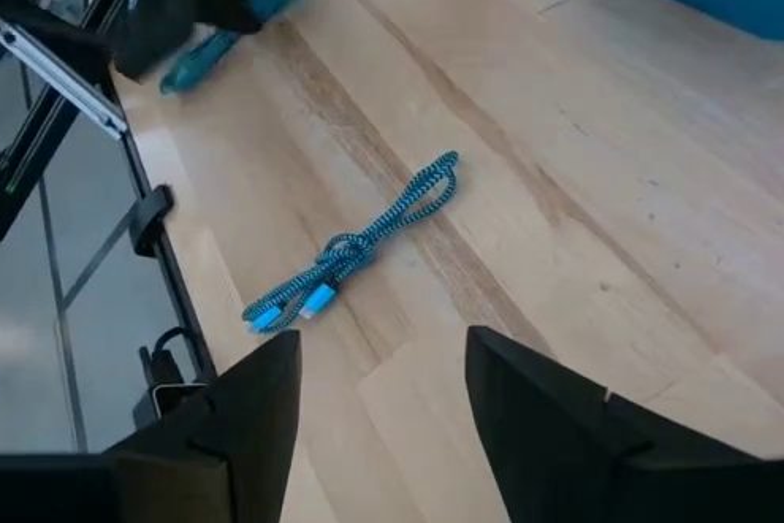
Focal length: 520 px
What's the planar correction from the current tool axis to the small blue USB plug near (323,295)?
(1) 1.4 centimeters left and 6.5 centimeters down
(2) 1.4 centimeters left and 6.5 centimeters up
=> 1
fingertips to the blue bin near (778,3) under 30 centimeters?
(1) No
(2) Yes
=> 2
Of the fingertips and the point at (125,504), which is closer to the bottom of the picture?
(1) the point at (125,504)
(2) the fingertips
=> 1
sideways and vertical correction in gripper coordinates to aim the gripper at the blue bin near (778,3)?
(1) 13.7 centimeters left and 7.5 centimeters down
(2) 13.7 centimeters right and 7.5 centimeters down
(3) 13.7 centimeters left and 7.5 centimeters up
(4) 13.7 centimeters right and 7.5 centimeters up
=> 4
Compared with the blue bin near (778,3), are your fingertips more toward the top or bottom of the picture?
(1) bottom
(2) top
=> 1
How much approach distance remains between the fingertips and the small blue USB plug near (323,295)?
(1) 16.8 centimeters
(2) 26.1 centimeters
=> 1
